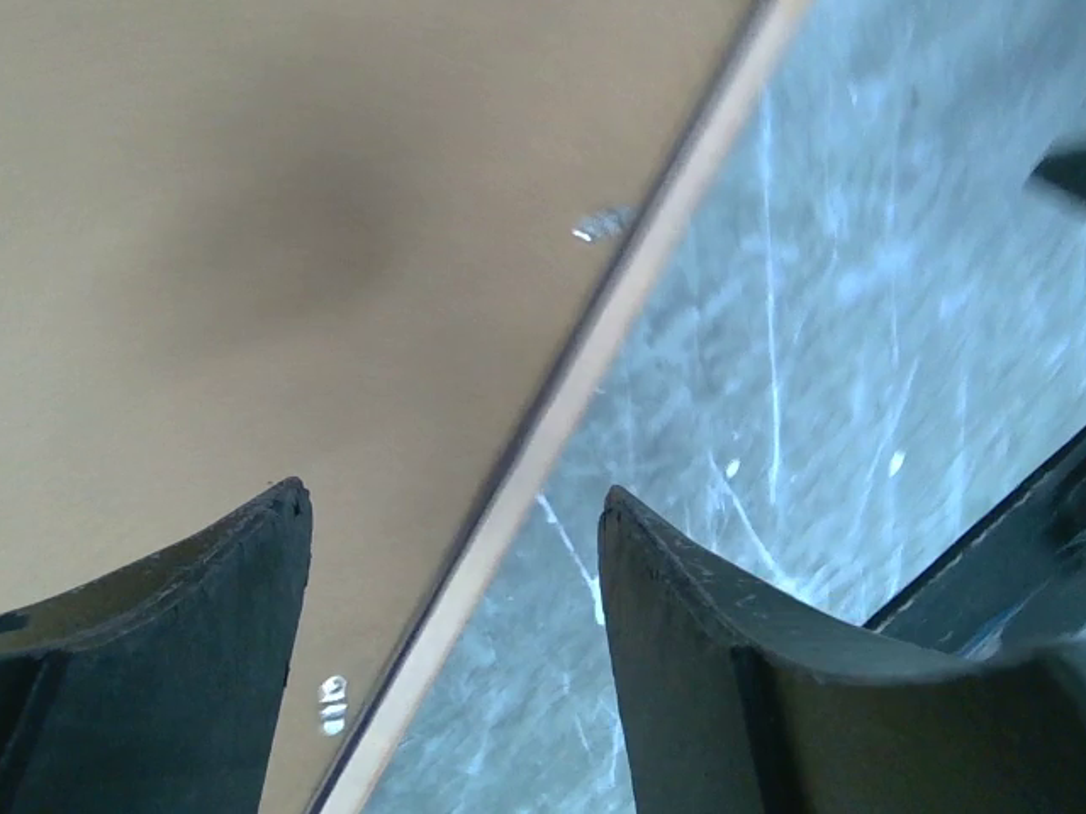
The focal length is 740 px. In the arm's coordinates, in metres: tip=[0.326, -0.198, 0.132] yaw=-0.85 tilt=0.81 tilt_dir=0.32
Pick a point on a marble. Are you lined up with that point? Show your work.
Marble: at (903, 314)
Going straight down, the gripper lands at: (343, 415)
Gap right in the image ≈ 0.275 m
Gap up in the image ≈ 0.035 m
Image right, in the arm's axes = (cos(yaw), sin(yaw)) = (cos(-0.85), sin(-0.85)) = (0.660, -0.751)
Image up, in the arm's axes = (-sin(yaw), cos(yaw)) = (0.751, 0.660)
Move = gap right · image right + gap up · image up = 0.275 · (0.660, -0.751) + 0.035 · (0.751, 0.660) = (0.208, -0.183) m
Goal = tip + move = (0.326, -0.198) + (0.208, -0.183) = (0.534, -0.381) m
Distance to move = √(0.208² + (-0.183)²) = 0.277 m
Lined up (within 0.02 m)? 0.277 ≥ 0.02, so no
